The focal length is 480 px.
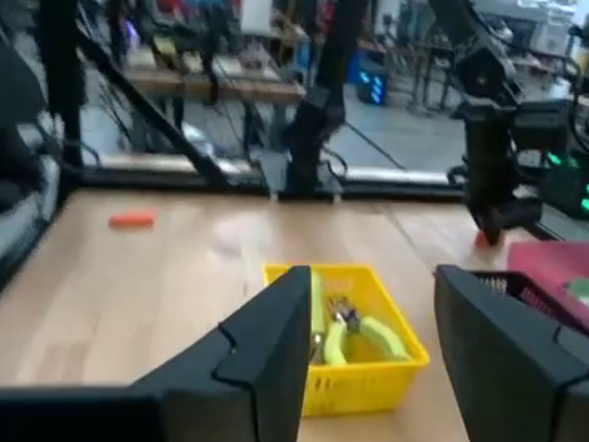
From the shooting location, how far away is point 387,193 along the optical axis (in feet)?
2.765

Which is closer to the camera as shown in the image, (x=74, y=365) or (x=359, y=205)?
(x=74, y=365)

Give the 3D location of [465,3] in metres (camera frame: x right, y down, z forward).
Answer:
(0.221, -0.281, 0.595)

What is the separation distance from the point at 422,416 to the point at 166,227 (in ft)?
1.359

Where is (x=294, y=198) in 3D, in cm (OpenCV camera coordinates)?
(0.2, -3.8, 79.2)

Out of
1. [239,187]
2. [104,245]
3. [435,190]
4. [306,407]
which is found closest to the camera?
[306,407]

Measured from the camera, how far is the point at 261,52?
2.433m

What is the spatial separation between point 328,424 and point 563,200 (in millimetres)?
3792

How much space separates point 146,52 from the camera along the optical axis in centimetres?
218.3

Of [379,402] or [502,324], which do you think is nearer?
[502,324]

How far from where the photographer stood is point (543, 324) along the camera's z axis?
0.238 feet

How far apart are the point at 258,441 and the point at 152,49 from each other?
7.508ft

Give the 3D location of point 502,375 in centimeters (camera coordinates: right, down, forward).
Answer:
(3.2, 2.4, 7.2)

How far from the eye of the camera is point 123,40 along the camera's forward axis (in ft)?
6.675

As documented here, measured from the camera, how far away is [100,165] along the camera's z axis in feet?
2.606

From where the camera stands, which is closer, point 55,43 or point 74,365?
point 74,365

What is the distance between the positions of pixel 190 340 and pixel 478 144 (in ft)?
1.453

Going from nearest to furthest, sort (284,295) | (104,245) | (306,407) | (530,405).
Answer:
(530,405) → (284,295) → (306,407) → (104,245)

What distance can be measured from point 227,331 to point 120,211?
2.152 feet

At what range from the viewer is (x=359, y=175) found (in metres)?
0.911

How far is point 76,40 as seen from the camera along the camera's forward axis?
66.9 centimetres

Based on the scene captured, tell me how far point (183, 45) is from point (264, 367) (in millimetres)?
2033

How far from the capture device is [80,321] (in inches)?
18.04
